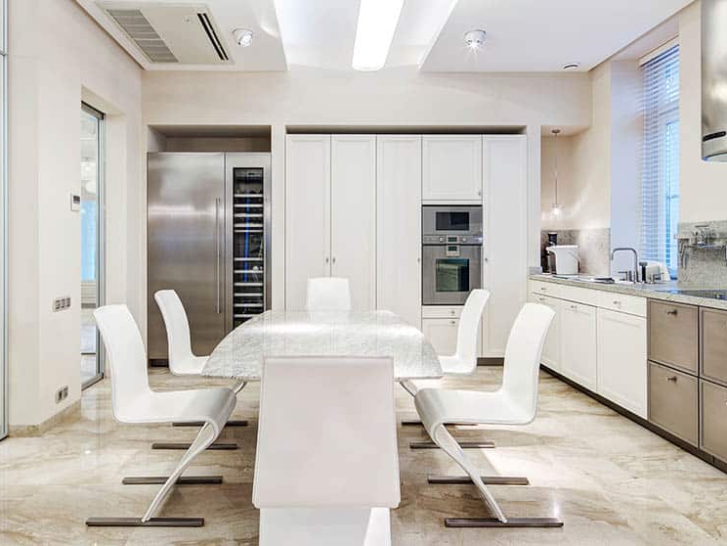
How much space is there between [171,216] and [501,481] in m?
3.92

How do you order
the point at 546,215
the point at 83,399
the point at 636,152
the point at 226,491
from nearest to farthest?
1. the point at 226,491
2. the point at 83,399
3. the point at 636,152
4. the point at 546,215

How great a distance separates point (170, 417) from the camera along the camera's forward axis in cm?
224

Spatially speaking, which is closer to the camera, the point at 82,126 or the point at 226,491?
the point at 226,491

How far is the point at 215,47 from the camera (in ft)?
14.4

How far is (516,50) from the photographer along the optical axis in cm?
457

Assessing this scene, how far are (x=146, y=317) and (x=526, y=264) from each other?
374cm

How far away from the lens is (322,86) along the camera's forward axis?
5.17m

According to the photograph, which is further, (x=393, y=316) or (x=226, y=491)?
(x=393, y=316)

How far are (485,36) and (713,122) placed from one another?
201 centimetres

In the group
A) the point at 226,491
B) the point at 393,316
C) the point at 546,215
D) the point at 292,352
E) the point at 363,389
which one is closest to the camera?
the point at 363,389

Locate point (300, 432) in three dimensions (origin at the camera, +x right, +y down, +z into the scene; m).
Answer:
(-0.18, 0.45, 1.51)

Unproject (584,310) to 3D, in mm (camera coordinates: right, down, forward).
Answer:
(1678, 285, 4093)

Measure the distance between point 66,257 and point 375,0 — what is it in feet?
8.83

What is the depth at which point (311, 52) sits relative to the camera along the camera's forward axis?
5.19 m

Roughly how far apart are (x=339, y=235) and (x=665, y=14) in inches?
122

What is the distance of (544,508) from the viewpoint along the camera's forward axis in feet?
7.86

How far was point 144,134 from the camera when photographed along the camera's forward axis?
5.14 metres

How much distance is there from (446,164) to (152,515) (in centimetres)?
397

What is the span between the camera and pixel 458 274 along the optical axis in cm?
525

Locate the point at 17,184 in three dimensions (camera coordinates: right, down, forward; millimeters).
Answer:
(-2107, -538, 3275)

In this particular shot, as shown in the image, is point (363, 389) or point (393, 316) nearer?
point (363, 389)

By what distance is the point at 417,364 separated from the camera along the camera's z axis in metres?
2.01
